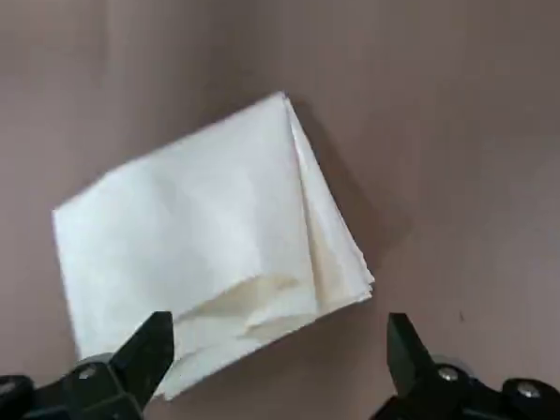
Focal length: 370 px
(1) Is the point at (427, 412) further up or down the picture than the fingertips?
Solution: down
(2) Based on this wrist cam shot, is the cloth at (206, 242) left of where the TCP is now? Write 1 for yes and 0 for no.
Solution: 1
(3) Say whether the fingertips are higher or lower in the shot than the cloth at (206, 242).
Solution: lower
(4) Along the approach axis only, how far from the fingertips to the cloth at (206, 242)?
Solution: 0.140m
